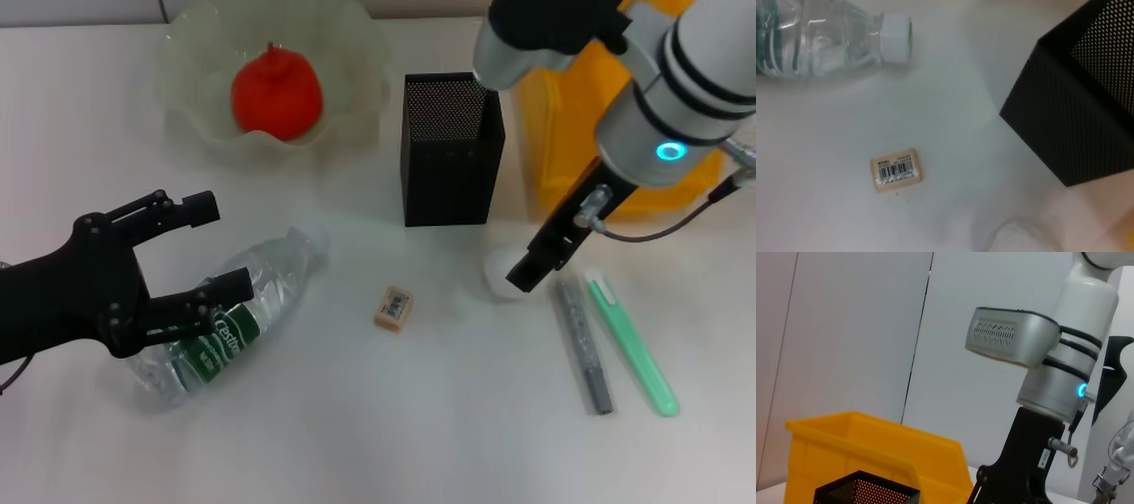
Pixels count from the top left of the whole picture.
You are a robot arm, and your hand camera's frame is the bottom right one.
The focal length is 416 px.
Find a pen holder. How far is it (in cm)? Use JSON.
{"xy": [865, 494], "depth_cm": 42.2}
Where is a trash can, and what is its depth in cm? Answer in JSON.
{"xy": [865, 450], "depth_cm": 47.2}
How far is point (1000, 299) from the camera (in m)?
0.882
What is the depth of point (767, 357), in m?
0.562
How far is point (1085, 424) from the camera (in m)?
0.819
